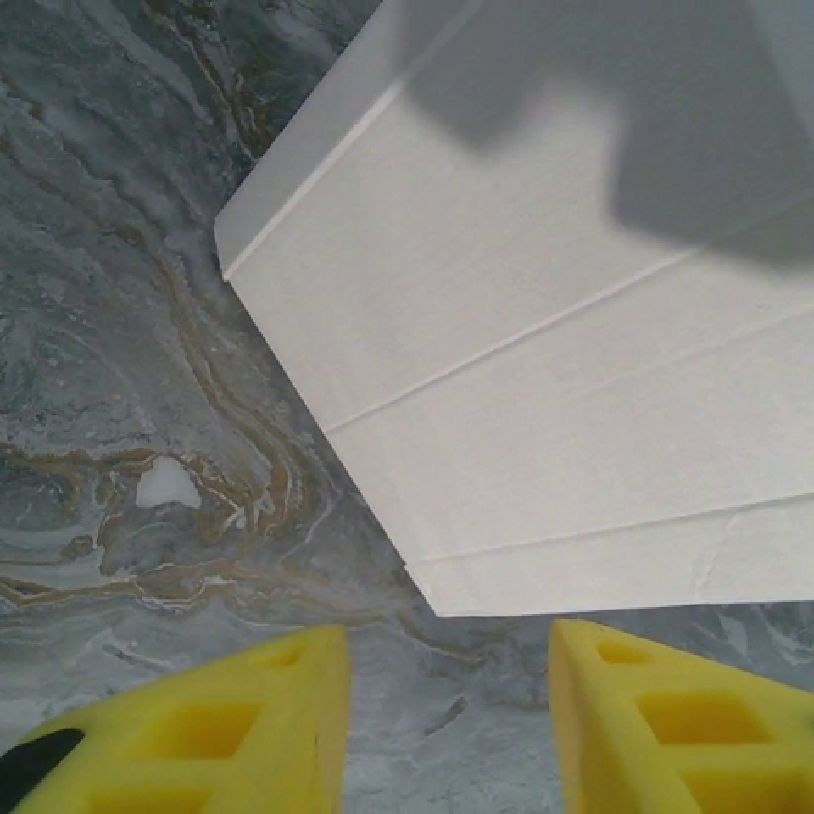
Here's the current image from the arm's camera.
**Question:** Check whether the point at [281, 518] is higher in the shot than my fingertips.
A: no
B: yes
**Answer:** B

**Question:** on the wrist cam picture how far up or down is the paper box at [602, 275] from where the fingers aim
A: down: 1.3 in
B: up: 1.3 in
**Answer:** B

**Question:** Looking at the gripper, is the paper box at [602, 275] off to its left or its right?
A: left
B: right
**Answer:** B

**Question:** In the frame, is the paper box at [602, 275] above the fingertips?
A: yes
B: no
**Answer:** A

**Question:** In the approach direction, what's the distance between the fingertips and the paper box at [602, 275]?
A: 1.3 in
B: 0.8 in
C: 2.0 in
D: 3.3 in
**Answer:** D

